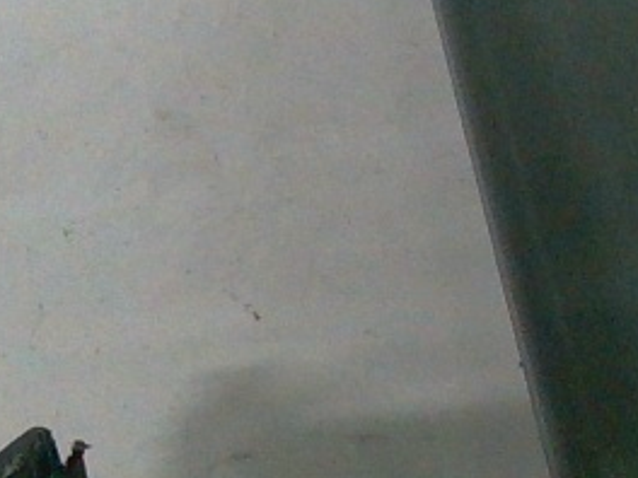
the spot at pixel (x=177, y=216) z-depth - 141 mm
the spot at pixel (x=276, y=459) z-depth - 121 mm
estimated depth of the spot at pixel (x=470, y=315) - 130 mm
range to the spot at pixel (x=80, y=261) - 137 mm
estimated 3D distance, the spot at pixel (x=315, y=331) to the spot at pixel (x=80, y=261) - 35 mm
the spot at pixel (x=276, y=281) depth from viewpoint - 134 mm
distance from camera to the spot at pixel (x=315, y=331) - 130 mm
